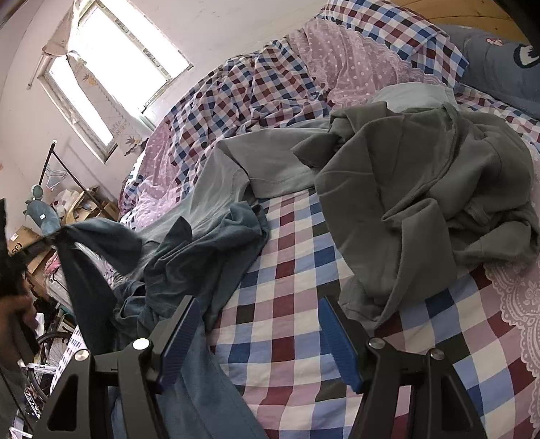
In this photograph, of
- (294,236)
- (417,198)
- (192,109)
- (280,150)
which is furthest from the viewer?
(192,109)

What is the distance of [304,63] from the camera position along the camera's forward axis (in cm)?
58.3

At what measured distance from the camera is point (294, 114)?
0.53m

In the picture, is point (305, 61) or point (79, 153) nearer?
point (305, 61)

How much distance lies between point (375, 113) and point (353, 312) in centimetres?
21.2

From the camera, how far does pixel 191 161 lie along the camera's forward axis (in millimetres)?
655

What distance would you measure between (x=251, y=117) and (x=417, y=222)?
1.825 feet

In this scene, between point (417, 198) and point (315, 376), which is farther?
point (417, 198)

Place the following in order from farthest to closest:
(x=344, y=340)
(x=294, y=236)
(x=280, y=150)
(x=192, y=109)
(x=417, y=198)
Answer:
(x=192, y=109) → (x=280, y=150) → (x=294, y=236) → (x=417, y=198) → (x=344, y=340)

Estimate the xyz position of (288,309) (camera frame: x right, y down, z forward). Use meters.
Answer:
(0.019, 0.091, 0.214)

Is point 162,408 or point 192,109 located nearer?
point 162,408

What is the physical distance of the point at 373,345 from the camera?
0.07 metres

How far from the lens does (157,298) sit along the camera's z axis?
0.827 feet

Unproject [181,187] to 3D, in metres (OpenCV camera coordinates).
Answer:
(-0.269, -0.104, 0.645)

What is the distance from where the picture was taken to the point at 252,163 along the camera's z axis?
1.423 feet

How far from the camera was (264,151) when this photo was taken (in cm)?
44.1

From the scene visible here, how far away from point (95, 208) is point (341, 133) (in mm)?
1666

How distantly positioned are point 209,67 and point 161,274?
1.10 meters

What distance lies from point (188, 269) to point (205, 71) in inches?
43.31

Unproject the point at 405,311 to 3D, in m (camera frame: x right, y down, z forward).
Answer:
(0.111, 0.071, 0.145)

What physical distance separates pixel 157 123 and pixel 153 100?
0.489ft

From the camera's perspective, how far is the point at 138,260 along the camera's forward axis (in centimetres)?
36.6

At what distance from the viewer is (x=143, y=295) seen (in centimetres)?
32.1
